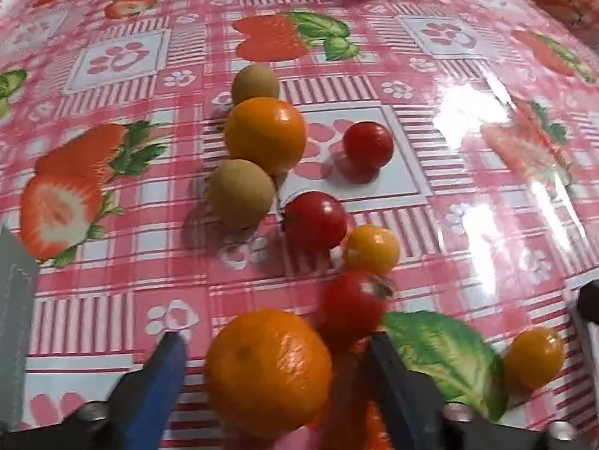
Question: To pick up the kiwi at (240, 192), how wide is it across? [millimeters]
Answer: Best guess: 26 mm.

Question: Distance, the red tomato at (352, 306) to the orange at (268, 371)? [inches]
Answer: 1.5 in or so.

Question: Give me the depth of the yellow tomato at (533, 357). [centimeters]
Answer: Depth: 10.5 cm.

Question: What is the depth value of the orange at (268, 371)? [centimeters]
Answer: It's about 9.2 cm away.

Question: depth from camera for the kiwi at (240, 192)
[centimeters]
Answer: 13.8 cm or so.

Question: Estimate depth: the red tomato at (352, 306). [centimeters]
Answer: Depth: 11.6 cm.

